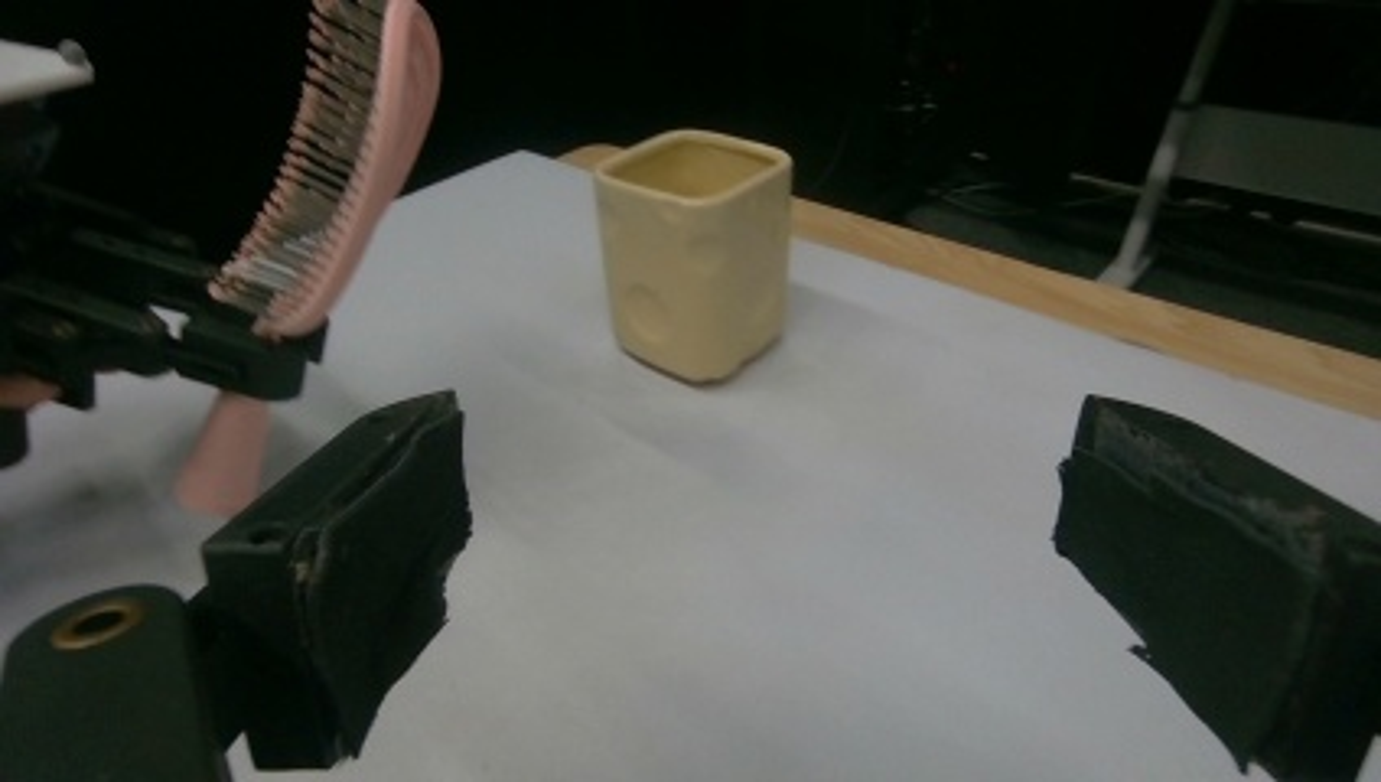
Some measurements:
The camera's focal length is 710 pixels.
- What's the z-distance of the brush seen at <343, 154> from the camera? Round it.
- about 22 cm
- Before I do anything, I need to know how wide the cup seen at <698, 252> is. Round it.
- about 10 cm
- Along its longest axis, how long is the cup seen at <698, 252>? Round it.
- about 14 cm
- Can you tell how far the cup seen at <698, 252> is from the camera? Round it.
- about 33 cm
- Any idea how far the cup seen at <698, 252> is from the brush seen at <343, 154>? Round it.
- about 16 cm
